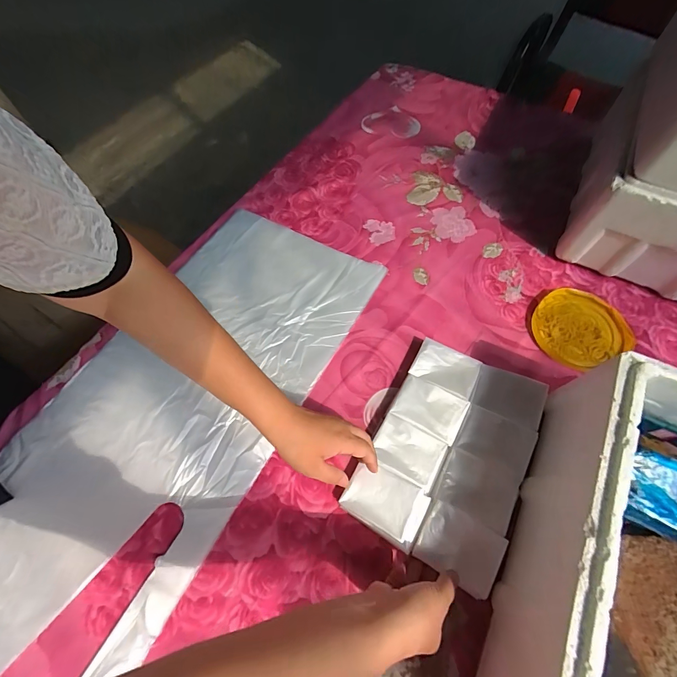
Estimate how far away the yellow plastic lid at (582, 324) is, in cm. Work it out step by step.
Opposite edges: (530, 332), (632, 332)
Actual size: about 15.8 cm
Size in the image = 632 - 530 = 102 px
Focal length: about 340 px
Depth = focal length * actual size / size in the image = 340 * 15.8 / 102 = 52.7 cm
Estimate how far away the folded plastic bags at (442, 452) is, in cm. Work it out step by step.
Opposite edges: (487, 365), (412, 556)
Actual size: about 25.5 cm
Size in the image = sqrt((487 - 412)^2 + (556 - 365)^2) = 205 px
Depth = focal length * actual size / size in the image = 340 * 25.5 / 205 = 42.3 cm
